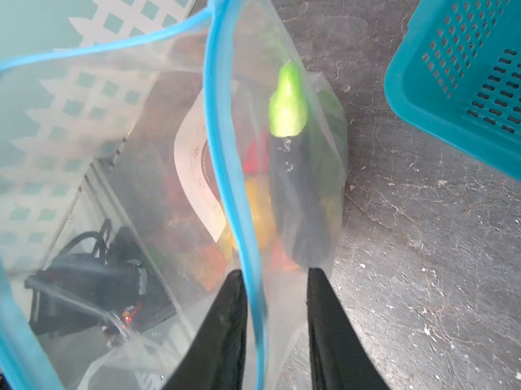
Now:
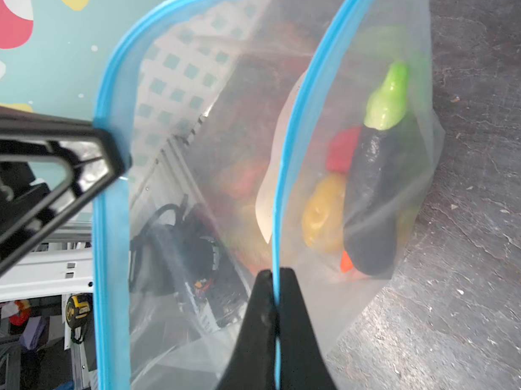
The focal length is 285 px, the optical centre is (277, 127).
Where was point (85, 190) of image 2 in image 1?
moved
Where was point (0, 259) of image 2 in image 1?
moved
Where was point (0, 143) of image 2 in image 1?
moved
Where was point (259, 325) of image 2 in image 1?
on the gripper
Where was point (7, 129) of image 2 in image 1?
moved
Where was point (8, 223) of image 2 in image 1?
moved
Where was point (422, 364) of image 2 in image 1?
hidden
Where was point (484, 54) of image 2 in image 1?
[366, 46]
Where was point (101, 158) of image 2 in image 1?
moved
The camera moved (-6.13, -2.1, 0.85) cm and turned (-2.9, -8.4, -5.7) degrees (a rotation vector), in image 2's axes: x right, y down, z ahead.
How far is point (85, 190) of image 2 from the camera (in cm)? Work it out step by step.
In image 1: it moved, so can't triangulate
Depth by eye ≈ 9.3 cm
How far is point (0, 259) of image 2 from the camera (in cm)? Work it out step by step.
In image 1: it moved, so can't triangulate
Depth by eye ≈ 9.1 cm
